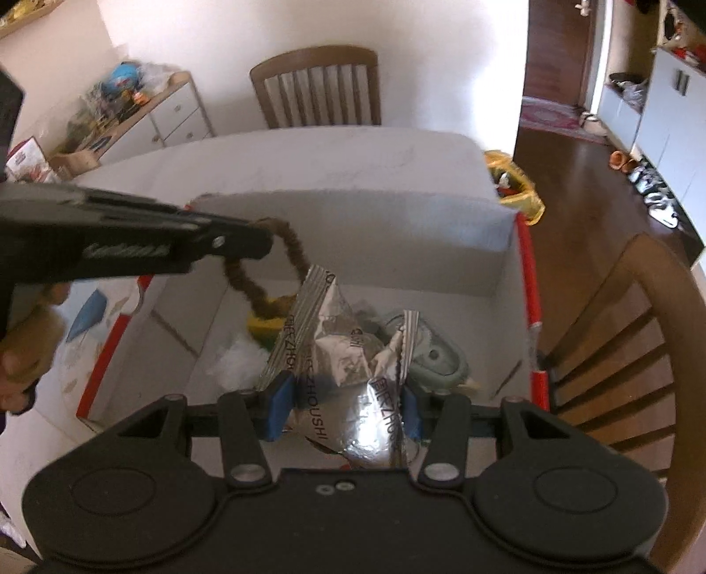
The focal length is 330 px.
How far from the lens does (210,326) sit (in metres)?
0.309

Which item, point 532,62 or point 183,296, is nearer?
point 183,296

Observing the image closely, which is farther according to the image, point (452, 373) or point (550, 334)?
point (550, 334)

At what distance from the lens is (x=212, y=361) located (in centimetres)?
28.6

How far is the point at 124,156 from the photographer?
2.576ft

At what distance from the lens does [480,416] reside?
0.086 m

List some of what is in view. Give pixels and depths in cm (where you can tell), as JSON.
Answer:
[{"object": "ring", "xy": [264, 282]}, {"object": "crumpled silver foil packet", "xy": [344, 353], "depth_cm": 12.4}, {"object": "yellow bag", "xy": [516, 185], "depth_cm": 104.9}, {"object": "wooden chair", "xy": [626, 335], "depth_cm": 34.1}]

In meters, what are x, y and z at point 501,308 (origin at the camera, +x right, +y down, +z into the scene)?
(0.119, 0.005, 0.235)

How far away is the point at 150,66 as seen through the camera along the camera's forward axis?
0.901 metres

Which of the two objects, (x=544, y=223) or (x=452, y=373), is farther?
(x=544, y=223)

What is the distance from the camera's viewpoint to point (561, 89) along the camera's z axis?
1849 millimetres

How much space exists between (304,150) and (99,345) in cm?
40.9

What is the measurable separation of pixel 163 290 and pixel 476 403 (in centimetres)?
26.3

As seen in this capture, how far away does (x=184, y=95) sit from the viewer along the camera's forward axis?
984mm

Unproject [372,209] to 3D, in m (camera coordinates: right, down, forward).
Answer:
(0.019, -0.069, 0.236)

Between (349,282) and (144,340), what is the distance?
0.620 feet

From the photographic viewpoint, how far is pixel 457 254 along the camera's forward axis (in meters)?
0.249

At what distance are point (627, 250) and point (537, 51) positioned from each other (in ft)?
8.348
